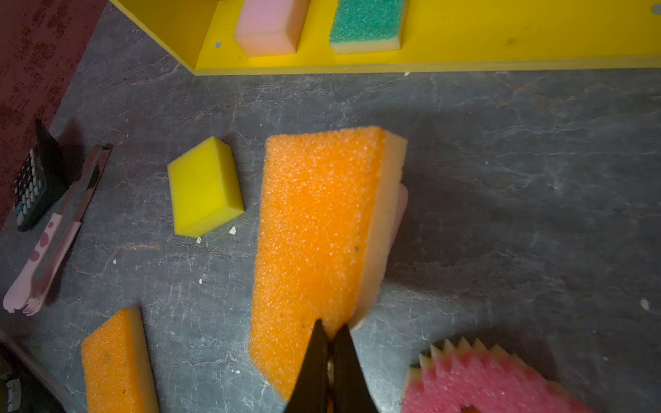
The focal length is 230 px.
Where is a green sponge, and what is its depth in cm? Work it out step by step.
Pixel: (368, 24)
Edge pixels: (332, 27), (402, 27)
Span in the image = 402 − 332 = 70 px
Physical span ≈ 6.9 cm
Distance from the camera = focal length × physical span ÷ span in the image = 230 × 6.9 ÷ 70 = 22.7 cm
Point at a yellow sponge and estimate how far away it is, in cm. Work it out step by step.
Pixel: (207, 202)
Edge pixels: (193, 147), (211, 229)
Span in the image = √((211 − 193)² + (229 − 147)²) = 84 px
Physical span ≈ 9.0 cm
Distance from the camera = focal length × physical span ÷ span in the image = 230 × 9.0 ÷ 84 = 24.6 cm
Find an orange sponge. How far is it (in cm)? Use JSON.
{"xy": [331, 174], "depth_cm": 9.2}
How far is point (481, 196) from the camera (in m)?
0.187
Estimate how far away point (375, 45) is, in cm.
22.4
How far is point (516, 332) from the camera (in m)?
0.161
